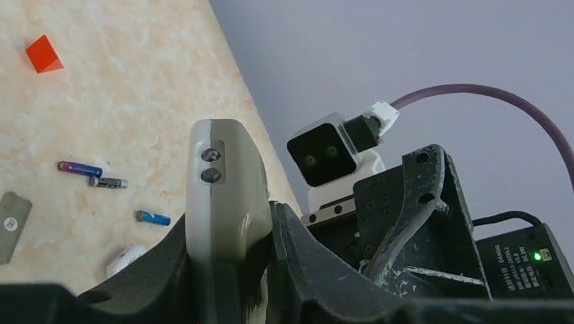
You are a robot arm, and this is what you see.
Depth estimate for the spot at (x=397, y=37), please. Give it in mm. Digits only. 716
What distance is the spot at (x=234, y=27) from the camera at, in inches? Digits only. 31.8
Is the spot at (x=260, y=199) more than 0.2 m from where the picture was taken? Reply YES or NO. NO
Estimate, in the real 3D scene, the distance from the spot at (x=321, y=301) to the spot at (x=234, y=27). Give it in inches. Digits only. 31.2
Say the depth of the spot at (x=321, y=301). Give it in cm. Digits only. 7.5
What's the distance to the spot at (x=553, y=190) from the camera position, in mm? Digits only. 702
